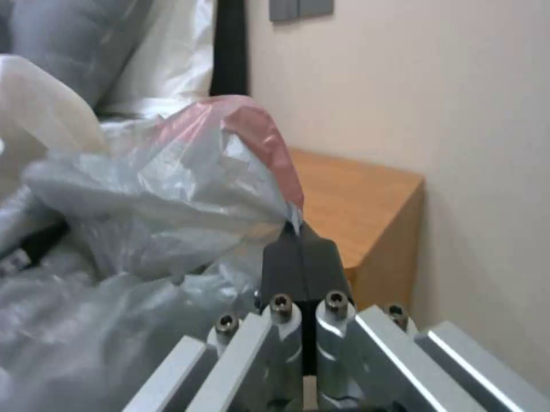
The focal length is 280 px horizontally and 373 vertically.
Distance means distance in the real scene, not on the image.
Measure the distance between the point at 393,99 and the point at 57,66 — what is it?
2.173 ft

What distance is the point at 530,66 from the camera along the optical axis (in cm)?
41.6

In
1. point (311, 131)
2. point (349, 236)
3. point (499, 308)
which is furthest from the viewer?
point (311, 131)

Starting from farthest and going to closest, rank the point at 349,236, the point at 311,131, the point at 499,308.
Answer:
the point at 311,131
the point at 499,308
the point at 349,236

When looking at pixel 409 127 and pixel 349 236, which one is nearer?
pixel 349 236

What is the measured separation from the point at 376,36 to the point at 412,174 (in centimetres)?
22.0

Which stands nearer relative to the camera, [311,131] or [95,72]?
[95,72]

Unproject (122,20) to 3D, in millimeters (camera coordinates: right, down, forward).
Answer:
(-324, -296, 583)

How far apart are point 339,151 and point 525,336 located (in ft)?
1.451

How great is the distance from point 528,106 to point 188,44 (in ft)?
2.204

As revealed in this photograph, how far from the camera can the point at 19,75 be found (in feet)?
1.117

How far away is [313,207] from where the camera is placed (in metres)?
0.457

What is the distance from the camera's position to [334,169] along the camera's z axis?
60.1cm

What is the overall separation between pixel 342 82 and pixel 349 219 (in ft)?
0.994

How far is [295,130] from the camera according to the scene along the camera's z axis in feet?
2.420

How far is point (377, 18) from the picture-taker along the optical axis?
543mm

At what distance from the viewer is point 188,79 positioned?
0.668 meters

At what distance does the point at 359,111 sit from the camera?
61.3 cm

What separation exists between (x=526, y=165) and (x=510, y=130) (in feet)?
0.162

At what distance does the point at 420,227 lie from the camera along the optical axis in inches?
22.90

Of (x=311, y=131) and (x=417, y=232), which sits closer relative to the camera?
(x=417, y=232)

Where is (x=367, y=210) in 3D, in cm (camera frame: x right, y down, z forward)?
(14.7, 0.4, 44.4)

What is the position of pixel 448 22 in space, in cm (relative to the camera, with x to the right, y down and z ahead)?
(29.6, -23.7, 47.0)
